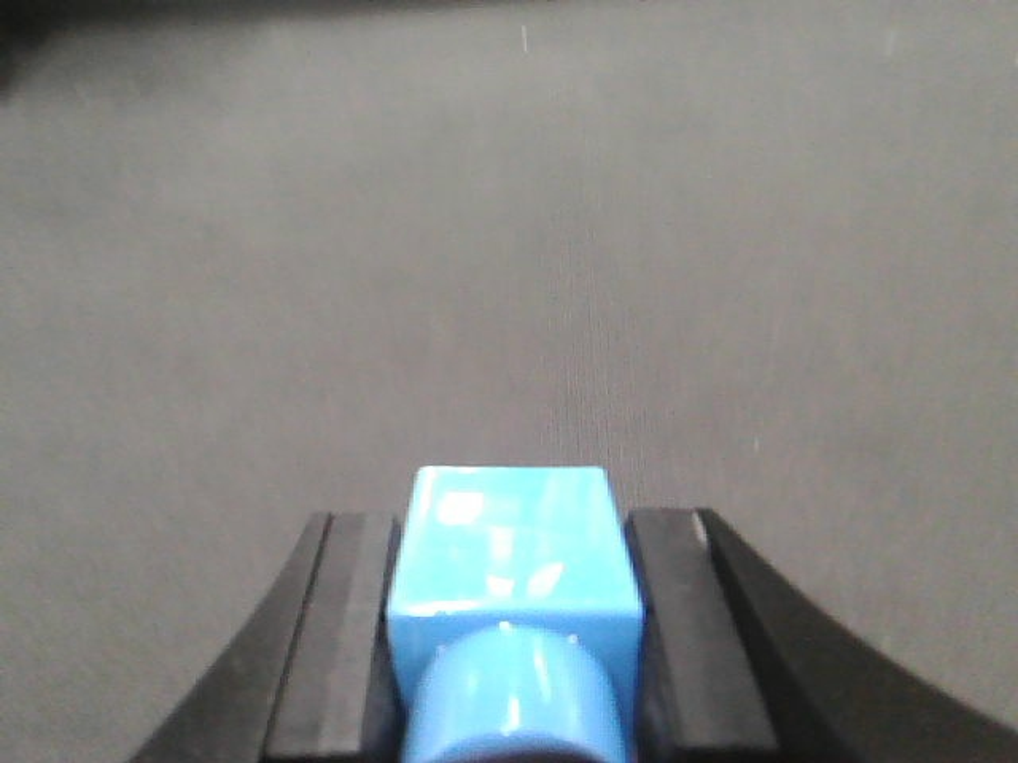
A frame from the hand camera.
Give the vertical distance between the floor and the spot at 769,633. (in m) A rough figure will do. 0.22
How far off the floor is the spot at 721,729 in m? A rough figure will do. 0.21
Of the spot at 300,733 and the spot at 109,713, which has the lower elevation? spot at 109,713
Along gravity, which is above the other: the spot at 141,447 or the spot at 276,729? spot at 276,729
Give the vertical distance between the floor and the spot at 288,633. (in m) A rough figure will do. 0.21
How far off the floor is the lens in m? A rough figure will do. 0.30
